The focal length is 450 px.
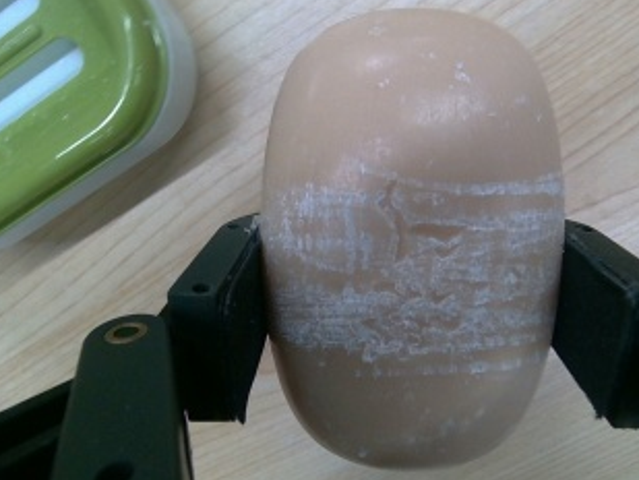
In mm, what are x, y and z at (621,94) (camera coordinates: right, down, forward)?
(84, -40, 117)

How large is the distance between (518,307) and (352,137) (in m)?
0.036

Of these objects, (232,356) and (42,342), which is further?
(42,342)

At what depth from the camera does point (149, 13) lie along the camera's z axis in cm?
9.6

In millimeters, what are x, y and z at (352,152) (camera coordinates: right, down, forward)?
(5, -12, 62)

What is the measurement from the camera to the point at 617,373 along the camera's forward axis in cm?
6.2

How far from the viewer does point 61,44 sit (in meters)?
0.122

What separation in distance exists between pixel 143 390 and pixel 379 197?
0.039m

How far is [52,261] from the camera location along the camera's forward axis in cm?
14.6

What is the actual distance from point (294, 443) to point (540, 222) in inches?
4.77

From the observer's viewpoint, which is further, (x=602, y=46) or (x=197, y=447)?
(x=197, y=447)

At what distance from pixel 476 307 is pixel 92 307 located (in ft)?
0.414

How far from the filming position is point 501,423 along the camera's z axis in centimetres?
7.5

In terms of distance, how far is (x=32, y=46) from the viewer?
0.124 meters

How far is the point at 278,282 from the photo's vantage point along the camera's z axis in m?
0.073

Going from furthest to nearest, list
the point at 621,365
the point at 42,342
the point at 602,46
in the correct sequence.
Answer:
the point at 42,342, the point at 602,46, the point at 621,365

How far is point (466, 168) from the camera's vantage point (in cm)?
6.1

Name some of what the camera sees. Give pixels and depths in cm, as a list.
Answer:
- dish [34, 106]: 12.7 cm
- peach-coloured soap bar [410, 230]: 6.3 cm
